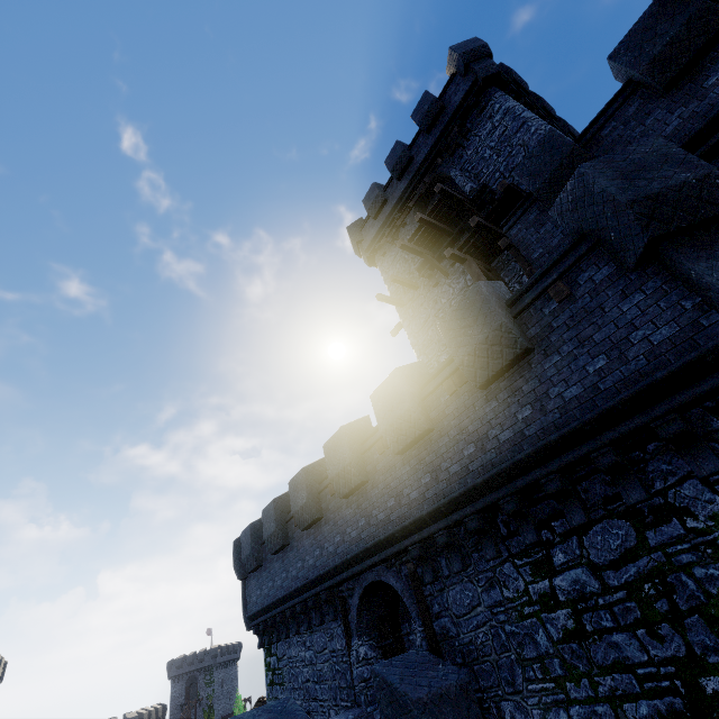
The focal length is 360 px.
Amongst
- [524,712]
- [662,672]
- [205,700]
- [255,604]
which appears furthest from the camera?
[205,700]

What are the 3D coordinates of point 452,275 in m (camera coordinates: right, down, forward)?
(4.11, -3.72, 15.96)

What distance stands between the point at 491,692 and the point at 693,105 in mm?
12627

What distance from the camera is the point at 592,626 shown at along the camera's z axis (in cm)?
573

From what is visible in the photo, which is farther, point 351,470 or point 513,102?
point 513,102

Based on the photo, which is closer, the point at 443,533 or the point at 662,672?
the point at 662,672

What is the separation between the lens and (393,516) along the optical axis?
366 inches

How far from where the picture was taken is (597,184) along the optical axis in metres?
5.66

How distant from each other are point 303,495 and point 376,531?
3.65 m

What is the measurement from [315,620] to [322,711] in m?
2.37

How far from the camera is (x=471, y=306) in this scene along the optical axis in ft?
24.7

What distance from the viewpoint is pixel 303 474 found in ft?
42.1

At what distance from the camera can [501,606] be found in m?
7.03

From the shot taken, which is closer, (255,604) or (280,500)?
(280,500)

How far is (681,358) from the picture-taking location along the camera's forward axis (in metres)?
4.90

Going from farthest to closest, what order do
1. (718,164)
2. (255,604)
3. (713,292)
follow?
(255,604), (718,164), (713,292)

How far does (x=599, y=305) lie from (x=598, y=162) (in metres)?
2.31

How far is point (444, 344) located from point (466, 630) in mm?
10453

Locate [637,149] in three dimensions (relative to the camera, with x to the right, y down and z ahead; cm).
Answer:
(447, -337, 578)

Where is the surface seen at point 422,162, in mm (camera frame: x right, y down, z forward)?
(3225, -10018, 18266)

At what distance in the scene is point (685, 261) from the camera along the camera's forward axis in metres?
4.92

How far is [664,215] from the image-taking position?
512cm

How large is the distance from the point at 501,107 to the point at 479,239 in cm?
669
